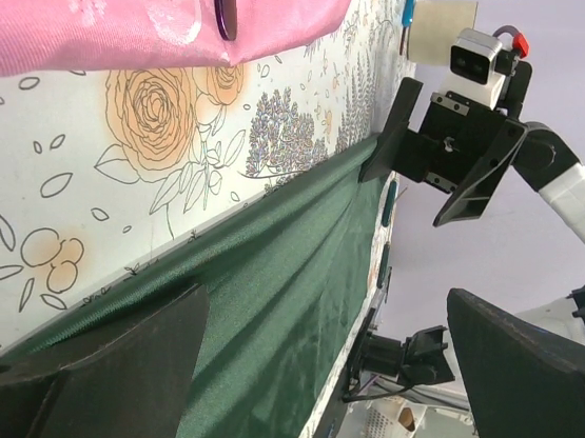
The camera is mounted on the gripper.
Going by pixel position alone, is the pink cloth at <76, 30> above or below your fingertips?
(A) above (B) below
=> A
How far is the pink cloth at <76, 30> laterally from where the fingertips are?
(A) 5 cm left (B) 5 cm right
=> A
